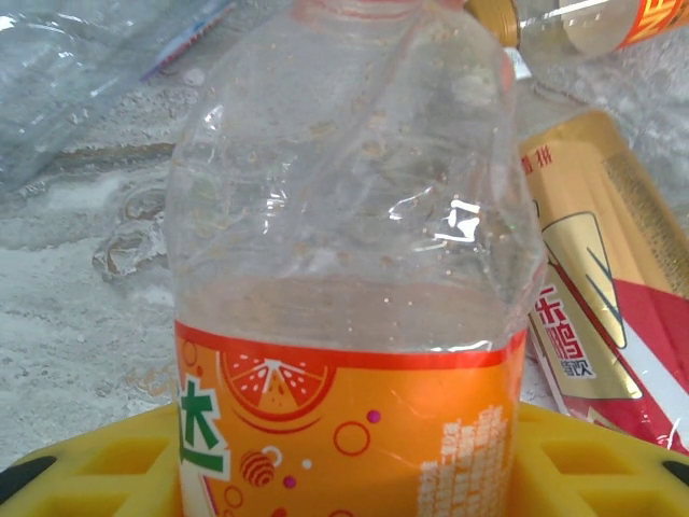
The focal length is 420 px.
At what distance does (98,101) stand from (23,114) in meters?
0.037

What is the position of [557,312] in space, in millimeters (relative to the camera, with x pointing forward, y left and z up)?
(166, -82, -21)

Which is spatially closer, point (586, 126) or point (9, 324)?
point (586, 126)

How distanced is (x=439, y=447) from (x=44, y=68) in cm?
26.3

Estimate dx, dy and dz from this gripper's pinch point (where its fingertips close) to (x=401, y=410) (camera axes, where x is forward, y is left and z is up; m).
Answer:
(-0.040, -0.005, 0.016)

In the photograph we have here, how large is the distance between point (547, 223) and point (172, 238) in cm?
15.2

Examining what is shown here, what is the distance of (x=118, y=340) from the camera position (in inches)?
7.65

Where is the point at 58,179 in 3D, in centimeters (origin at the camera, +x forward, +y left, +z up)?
(20.5, 14.3, 3.9)

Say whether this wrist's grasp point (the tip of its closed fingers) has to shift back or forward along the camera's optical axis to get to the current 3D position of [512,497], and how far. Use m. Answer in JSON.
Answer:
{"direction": "back", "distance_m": 0.024}

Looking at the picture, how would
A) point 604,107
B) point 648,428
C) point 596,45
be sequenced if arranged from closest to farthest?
point 648,428 < point 596,45 < point 604,107

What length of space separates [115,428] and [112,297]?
0.144 metres

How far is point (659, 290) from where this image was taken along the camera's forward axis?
5.88 inches

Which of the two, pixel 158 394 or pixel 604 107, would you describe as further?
pixel 604 107

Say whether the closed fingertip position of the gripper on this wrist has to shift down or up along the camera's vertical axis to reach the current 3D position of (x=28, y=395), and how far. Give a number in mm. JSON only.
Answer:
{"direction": "down", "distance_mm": 26}

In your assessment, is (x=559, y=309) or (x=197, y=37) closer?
(x=559, y=309)

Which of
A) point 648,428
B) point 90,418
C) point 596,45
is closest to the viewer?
point 648,428

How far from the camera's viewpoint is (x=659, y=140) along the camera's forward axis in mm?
234

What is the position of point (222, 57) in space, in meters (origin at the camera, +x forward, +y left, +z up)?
(0.216, 0.066, 0.104)

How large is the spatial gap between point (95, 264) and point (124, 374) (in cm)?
5.4

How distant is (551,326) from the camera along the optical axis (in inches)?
6.70

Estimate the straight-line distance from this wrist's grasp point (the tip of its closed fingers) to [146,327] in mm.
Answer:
141

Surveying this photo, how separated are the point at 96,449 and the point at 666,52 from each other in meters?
0.325

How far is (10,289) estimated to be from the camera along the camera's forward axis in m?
0.195

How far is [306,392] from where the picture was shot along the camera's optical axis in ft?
0.175

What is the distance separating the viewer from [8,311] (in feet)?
0.634

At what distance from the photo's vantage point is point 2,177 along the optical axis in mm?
204

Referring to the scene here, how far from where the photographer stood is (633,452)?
0.064 metres
